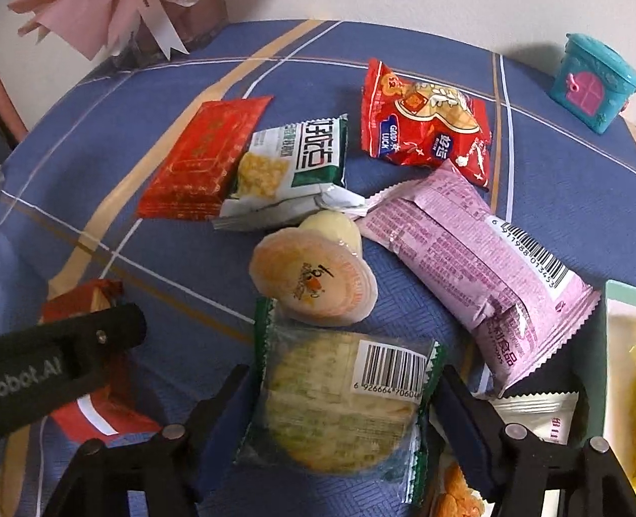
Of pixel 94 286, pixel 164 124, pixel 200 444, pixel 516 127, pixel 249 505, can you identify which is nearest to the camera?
pixel 200 444

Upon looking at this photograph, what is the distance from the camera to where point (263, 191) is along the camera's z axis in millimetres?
131

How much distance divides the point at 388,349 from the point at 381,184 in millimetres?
93

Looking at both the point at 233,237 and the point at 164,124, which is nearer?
the point at 233,237

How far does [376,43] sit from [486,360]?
31.0cm

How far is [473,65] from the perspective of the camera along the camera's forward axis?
23.9 centimetres

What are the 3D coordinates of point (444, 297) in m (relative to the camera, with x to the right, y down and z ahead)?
(0.049, 0.015, 0.112)

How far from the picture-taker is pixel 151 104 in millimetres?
239

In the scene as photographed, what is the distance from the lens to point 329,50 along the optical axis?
0.257m

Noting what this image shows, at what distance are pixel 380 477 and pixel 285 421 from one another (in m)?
0.039

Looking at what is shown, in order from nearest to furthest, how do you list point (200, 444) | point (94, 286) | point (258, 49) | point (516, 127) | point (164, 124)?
point (200, 444) → point (94, 286) → point (516, 127) → point (164, 124) → point (258, 49)

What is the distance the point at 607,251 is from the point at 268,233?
0.662ft

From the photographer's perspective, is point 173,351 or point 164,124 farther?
point 164,124

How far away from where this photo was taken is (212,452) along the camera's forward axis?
6.8 cm

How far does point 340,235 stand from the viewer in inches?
4.70

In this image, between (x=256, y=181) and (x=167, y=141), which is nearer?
(x=256, y=181)

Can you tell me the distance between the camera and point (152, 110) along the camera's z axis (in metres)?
0.232

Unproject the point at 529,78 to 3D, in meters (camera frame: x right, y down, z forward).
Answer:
(0.223, -0.205, 0.238)

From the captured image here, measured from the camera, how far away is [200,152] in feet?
0.571

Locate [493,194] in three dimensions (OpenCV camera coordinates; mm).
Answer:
(97, -38, 153)

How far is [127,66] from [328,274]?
17.76 inches

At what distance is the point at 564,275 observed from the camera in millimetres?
89

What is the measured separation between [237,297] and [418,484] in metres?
0.107
